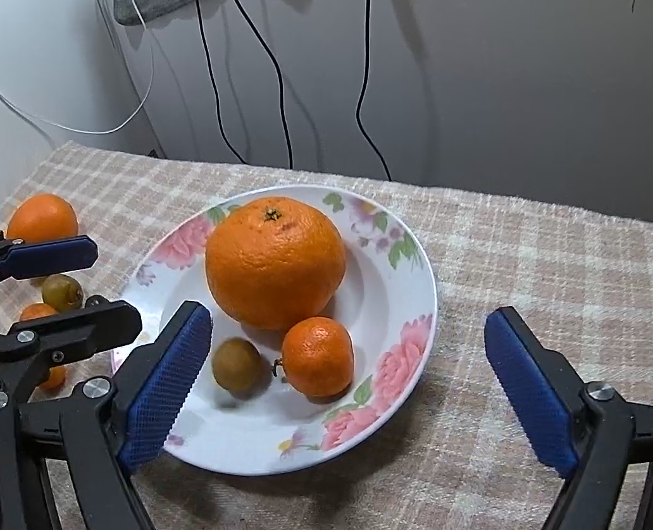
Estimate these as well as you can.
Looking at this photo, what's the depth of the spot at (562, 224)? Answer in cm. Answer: The camera is 23 cm from the spot at (562, 224).
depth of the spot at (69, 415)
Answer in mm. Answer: 65 mm or so.
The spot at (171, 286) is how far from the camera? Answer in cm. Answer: About 23 cm from the camera.
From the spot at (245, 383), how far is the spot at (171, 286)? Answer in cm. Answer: approx 9 cm
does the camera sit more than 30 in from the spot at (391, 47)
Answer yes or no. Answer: no
